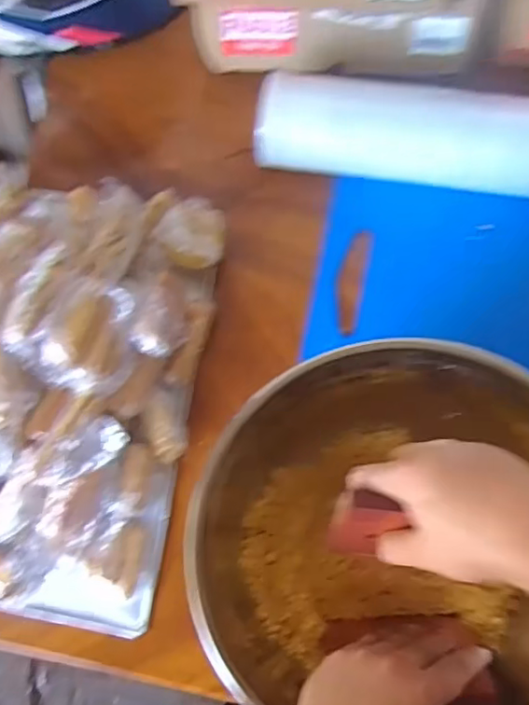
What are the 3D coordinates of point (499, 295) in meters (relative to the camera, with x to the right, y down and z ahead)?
(0.238, -0.052, 0.646)

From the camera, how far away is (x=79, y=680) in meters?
1.207

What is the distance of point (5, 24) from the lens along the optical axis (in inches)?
26.35

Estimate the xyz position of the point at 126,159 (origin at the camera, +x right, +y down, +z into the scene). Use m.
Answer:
(-0.168, -0.221, 0.745)

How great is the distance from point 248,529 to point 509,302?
1.168 ft

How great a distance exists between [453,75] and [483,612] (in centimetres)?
54.7

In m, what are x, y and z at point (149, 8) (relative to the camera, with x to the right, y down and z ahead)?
(-0.131, -0.368, 0.716)

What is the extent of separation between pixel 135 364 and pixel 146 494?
133 millimetres

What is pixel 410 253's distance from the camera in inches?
26.08

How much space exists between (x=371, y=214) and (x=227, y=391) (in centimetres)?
24.4

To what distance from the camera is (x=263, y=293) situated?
2.103 ft

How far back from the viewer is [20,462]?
1.729 feet

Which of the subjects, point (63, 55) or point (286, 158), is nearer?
point (286, 158)

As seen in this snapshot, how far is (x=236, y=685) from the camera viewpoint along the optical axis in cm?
39.1

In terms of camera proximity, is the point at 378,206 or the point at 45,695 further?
the point at 45,695

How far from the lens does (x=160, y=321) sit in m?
0.550

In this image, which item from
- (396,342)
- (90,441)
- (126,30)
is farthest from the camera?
(126,30)

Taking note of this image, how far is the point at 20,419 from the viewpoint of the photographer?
530 mm

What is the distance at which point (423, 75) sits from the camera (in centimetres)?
68.6

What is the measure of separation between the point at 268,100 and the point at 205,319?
21.6cm

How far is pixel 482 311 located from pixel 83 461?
16.94 inches

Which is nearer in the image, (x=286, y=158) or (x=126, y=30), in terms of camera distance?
(x=286, y=158)

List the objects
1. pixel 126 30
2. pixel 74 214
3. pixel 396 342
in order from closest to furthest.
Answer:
pixel 396 342, pixel 74 214, pixel 126 30
